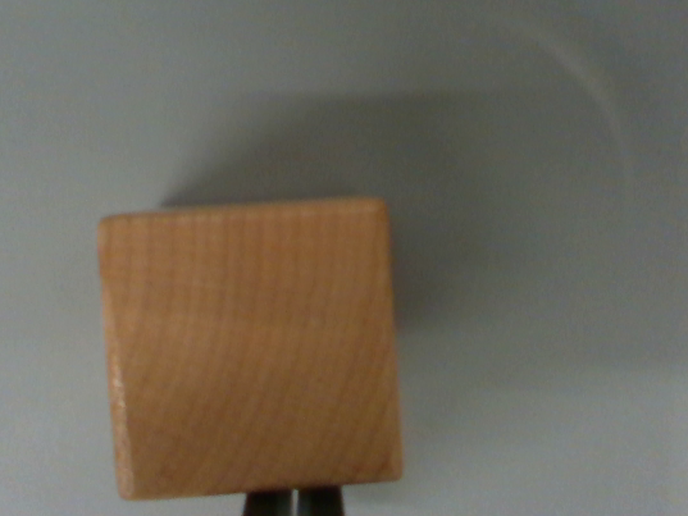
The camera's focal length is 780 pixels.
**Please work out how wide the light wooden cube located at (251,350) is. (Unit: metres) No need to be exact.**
roughly 0.04 metres

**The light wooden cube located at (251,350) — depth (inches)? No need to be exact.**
Roughly 5 inches.

